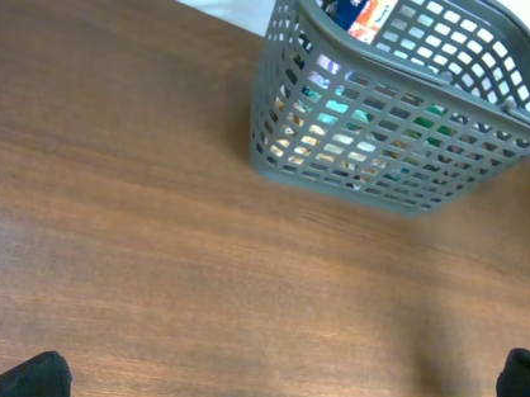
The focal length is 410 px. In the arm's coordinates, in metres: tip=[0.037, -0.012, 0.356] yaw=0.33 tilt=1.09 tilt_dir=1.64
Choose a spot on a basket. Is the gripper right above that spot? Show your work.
Basket: at (396, 119)
Spot straight below the gripper: below the picture
Offset right in the picture ≈ 0.211 m
Offset up in the picture ≈ 0.351 m
Picture right, in the arm's axes = (cos(yaw), sin(yaw)) = (cos(0.33), sin(0.33)) = (0.946, 0.324)
Picture up, in the arm's axes = (-sin(yaw), cos(yaw)) = (-0.324, 0.946)
Move = offset right × picture right + offset up × picture up = 0.211 × (0.946, 0.324) + 0.351 × (-0.324, 0.946) = (0.086, 0.400) m
Target = tip + move = (0.037, -0.012) + (0.086, 0.400) = (0.123, 0.388) m
Length of the move = √(0.086² + 0.400²) = 0.409 m
Lined up (within 0.02 m)? 0.409 ≥ 0.02, so no
